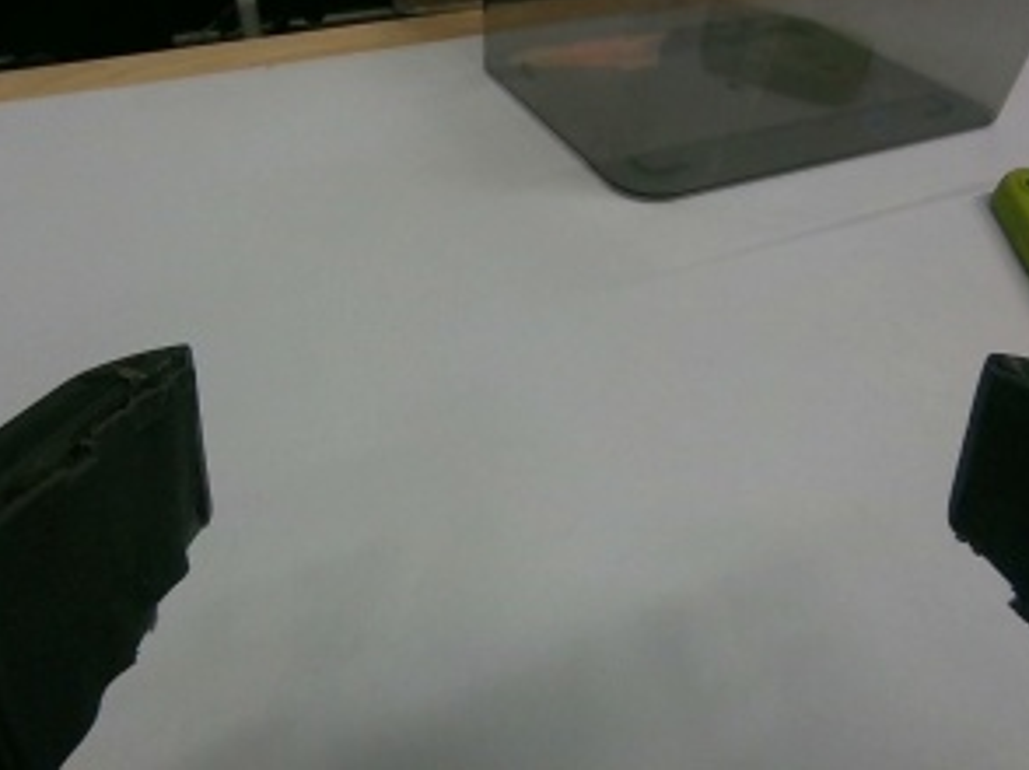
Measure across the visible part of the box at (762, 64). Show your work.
Physical span ≈ 25.1 cm
Edge pixels: (488, 64), (1020, 64)
Span in pixels = 1020 - 488 = 532 px
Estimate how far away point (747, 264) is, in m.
0.278
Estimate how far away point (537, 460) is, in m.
0.207
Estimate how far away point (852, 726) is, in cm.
15.7
